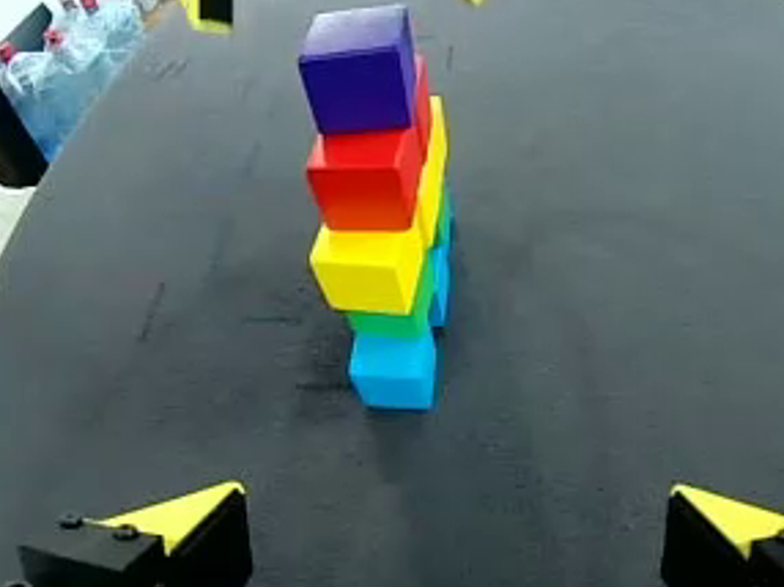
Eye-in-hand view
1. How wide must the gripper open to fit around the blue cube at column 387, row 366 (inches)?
1.4
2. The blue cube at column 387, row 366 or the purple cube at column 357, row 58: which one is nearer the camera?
purple cube
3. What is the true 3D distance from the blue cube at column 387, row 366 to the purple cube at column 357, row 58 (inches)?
4.9
